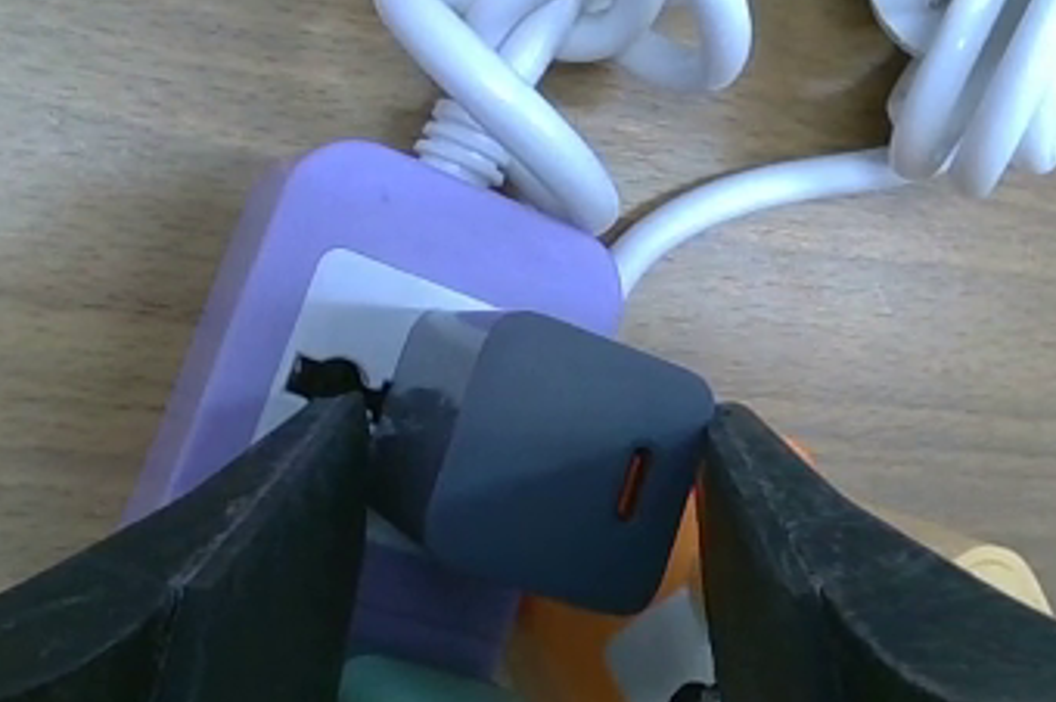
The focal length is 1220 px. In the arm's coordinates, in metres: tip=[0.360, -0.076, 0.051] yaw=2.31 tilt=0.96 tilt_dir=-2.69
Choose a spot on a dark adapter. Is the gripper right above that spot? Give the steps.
Dark adapter: at (538, 442)
Spot straight below the gripper: (529, 423)
Error right in the image ≈ -0.006 m
Error up in the image ≈ 0.000 m
Image right, in the arm's axes = (cos(yaw), sin(yaw)) = (cos(2.31), sin(2.31)) = (-0.674, 0.739)
Image up, in the arm's axes = (-sin(yaw), cos(yaw)) = (-0.739, -0.674)
Move = error right × image right + error up × image up = -0.006 × (-0.674, 0.739) + 0.000 × (-0.739, -0.674) = (0.004, -0.004) m
Target = tip + move = (0.360, -0.076) + (0.004, -0.004) = (0.364, -0.080) m
Length of the move = √(0.004² + (-0.004)²) = 0.006 m
Lined up (within 0.02 m)? 0.006 < 0.02, so yes
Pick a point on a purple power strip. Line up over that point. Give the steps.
Purple power strip: at (371, 203)
Spot straight below the gripper: (529, 423)
Error right in the image ≈ -0.017 m
Error up in the image ≈ 0.028 m
Image right, in the arm's axes = (cos(yaw), sin(yaw)) = (cos(2.31), sin(2.31)) = (-0.674, 0.739)
Image up, in the arm's axes = (-sin(yaw), cos(yaw)) = (-0.739, -0.674)
Move = error right × image right + error up × image up = -0.017 × (-0.674, 0.739) + 0.028 × (-0.739, -0.674) = (-0.009, -0.031) m
Target = tip + move = (0.360, -0.076) + (-0.009, -0.031) = (0.351, -0.107) m
Length of the move = √((-0.009)² + (-0.031)²) = 0.032 m
Lined up already (within 0.02 m)? 0.032 ≥ 0.02, so no
